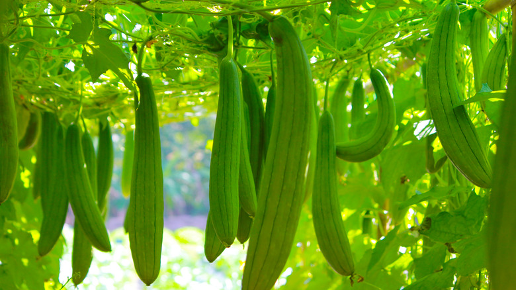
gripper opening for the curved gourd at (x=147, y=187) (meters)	0.06
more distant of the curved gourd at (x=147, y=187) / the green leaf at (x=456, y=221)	green leaf
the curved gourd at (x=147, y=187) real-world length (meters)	0.36
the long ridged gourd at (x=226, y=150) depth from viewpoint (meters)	1.18
